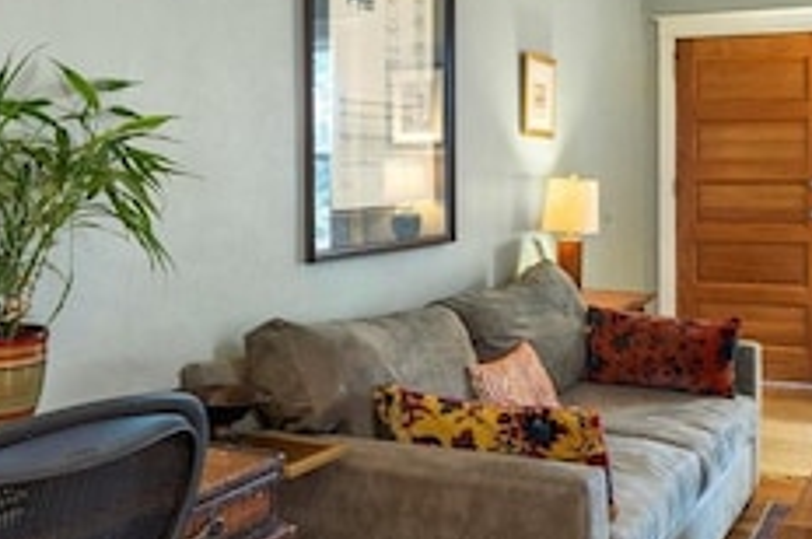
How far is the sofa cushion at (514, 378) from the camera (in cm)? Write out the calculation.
Endpoints: (469, 378), (552, 378)
Actual size ≈ 26.0 cm
Size in the image = 552 - 469 = 83 px
Focal length ≈ 1130 px
Depth = focal length · actual size / size in the image = 1130 · 26.0 / 83 = 354.0 cm
